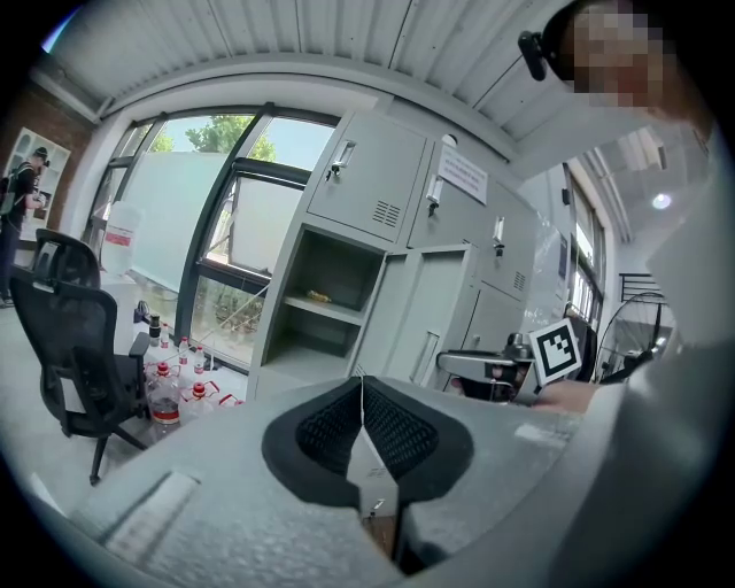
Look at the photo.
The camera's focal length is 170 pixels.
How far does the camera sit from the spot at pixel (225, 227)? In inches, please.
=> Depth: 45.7 inches.
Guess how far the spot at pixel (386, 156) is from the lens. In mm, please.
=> Its depth is about 456 millimeters.
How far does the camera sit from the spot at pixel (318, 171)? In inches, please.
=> Maybe 17.0 inches.
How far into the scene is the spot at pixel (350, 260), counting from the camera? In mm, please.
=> About 838 millimeters from the camera.
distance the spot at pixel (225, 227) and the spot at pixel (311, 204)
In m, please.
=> approx 1.280 meters
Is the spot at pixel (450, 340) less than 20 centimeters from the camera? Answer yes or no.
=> no
